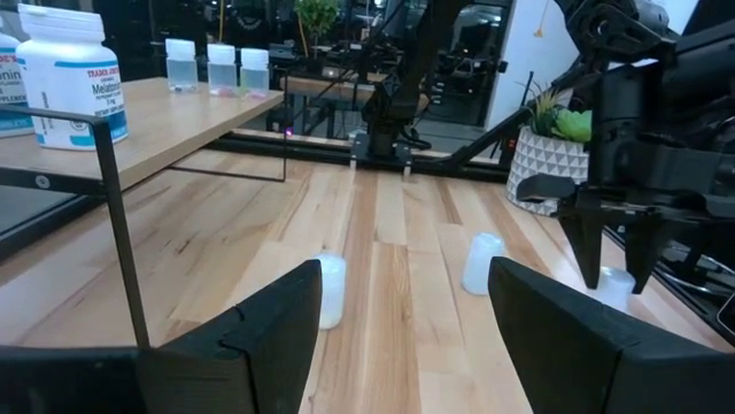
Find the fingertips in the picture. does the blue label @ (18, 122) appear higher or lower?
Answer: higher
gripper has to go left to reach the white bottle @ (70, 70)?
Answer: yes
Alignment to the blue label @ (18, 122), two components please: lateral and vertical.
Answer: 25.0 cm to the left, 2.6 cm up
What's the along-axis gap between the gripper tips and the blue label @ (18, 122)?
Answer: about 15.7 cm
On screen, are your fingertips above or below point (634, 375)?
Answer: above
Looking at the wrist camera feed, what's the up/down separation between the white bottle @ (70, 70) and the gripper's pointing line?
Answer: 5.9 cm up
